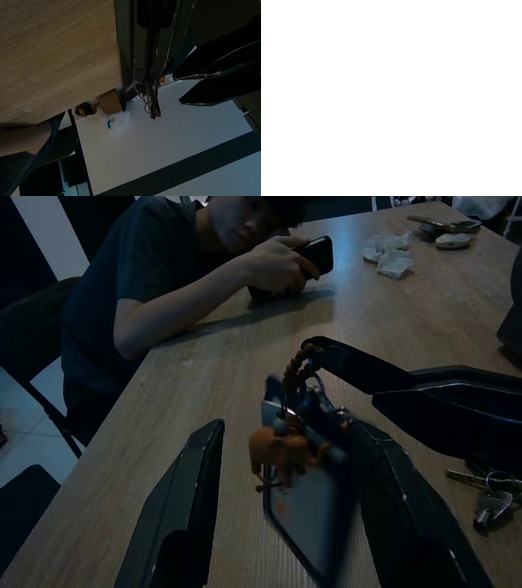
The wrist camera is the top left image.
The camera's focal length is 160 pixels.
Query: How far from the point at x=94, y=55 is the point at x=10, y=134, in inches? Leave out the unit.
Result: 13.3
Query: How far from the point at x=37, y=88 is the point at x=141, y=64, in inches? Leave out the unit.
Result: 12.4
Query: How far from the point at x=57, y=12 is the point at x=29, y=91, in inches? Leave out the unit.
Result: 7.4
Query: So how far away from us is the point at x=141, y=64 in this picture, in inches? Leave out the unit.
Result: 3.2
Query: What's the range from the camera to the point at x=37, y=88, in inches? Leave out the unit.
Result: 12.9
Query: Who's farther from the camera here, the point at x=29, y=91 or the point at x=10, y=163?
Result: point at x=10, y=163
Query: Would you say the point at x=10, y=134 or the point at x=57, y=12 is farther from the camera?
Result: point at x=10, y=134
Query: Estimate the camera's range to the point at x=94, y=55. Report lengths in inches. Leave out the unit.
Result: 12.0
